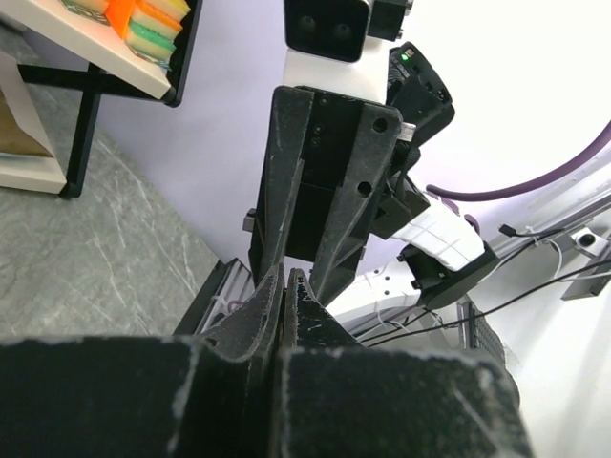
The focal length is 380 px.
### Not the pixel distance, the real one: how far is the spot at (351, 54) from the spot at (595, 419)? Answer in cm. No need to be exact.
130

### Not the pixel distance, the real one: how far is the spot at (290, 117) from the spot at (170, 162)? Answer in cm. No need to be exact.
62

### Not the pixel distance, the real one: how far is the spot at (227, 202) from the spot at (127, 229)? Answer in cm. No need to be exact.
23

### Which one is closer up, the spot at (561, 387) or the spot at (227, 202)?
spot at (227, 202)

### Work out how far the spot at (127, 229) is from the camera's viewpoint. Answer in cm. No need to be exact.
59

### When you look at this photo, can you tell me which of the two, the spot at (595, 419) or the spot at (170, 162), is positioned farther away from the camera that took it?
spot at (595, 419)

### Check whether the distance from the camera to the spot at (290, 117) is below 30 cm.
Yes.

### Is the spot at (351, 54) more distant from the camera than 10 cm?
Yes.

